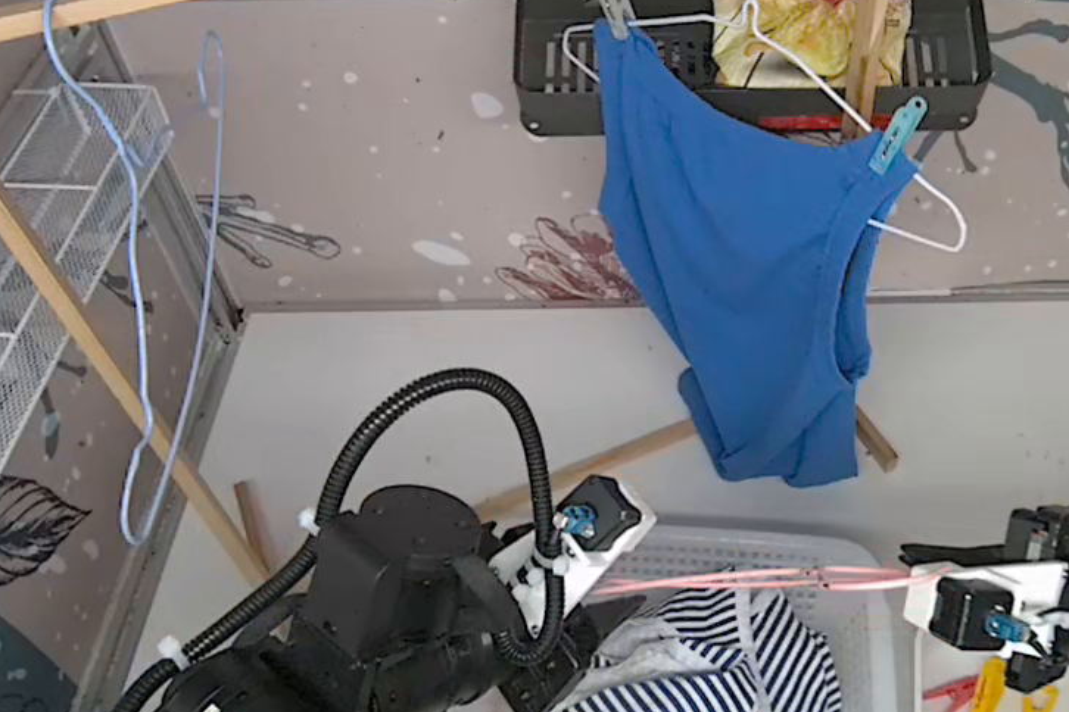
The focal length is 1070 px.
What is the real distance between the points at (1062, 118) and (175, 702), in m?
1.023
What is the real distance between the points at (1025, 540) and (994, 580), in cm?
5.1
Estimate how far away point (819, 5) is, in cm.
88.6
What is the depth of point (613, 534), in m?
0.552
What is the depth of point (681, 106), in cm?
83.0
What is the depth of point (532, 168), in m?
1.159
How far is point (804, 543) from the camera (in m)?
0.910
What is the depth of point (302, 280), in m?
1.254
